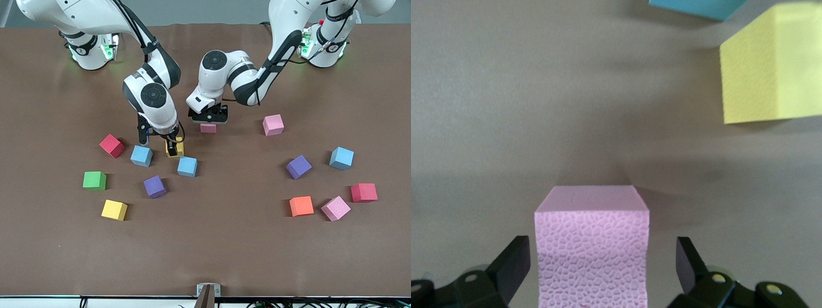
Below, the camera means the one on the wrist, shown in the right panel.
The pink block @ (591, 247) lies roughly 1.7 in from the fingertips.
